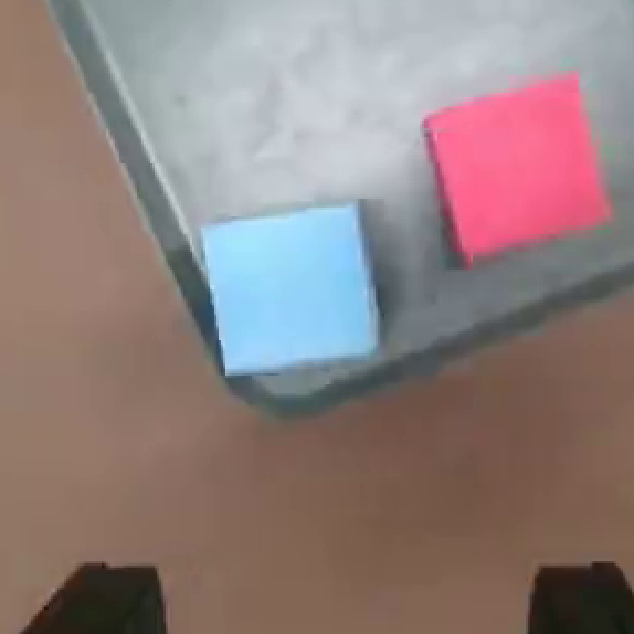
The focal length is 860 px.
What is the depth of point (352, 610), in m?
0.42
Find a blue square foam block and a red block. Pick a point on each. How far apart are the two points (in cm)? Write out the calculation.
Blue square foam block: at (292, 277), depth ≈ 33.8 cm
Red block: at (518, 160), depth ≈ 32.8 cm
Gap across the image ≈ 9.8 cm
Depth gap = 33.8 − 32.8 = 1.0 cm
Straight-line distance = √(gap across the image² + depth gap²) = √(9.8² + 1.0²) = 9.9 cm
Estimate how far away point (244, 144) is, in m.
0.39
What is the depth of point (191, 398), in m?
0.41
